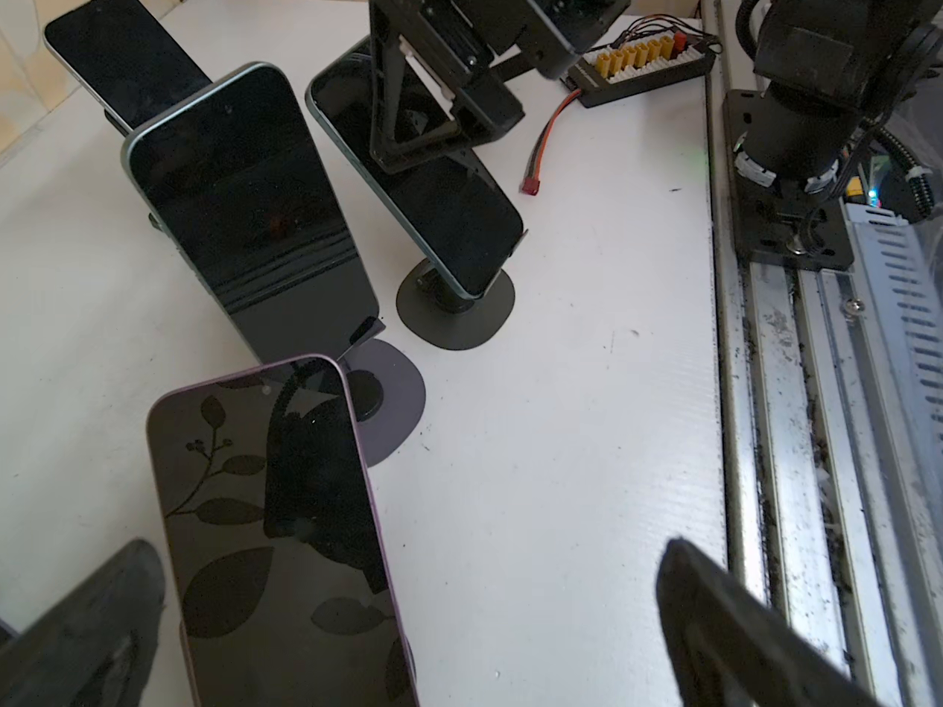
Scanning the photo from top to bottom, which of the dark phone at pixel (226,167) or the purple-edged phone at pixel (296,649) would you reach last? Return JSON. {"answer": "the purple-edged phone"}
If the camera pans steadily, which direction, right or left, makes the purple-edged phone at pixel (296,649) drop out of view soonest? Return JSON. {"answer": "right"}
